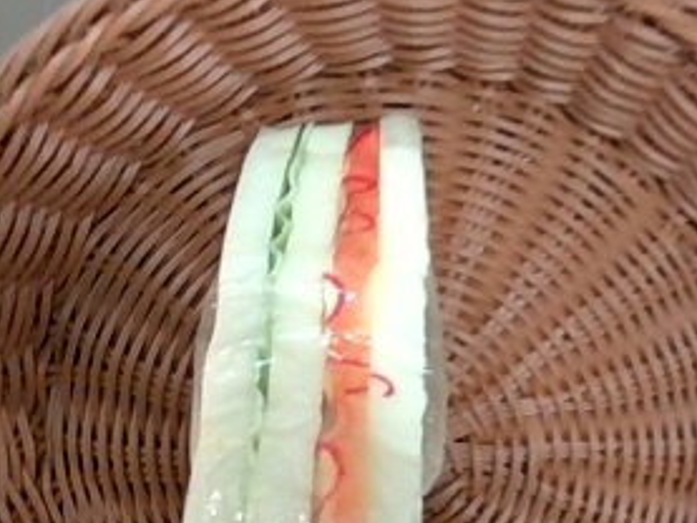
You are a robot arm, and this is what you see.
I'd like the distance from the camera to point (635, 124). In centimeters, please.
Approx. 27.8cm
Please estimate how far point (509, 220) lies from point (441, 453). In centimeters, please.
Approx. 8.3cm
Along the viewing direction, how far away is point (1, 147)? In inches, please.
Approx. 10.0in
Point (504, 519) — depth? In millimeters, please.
Approx. 292mm
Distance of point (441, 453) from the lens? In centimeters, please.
Approx. 23.6cm
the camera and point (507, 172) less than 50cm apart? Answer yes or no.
Yes
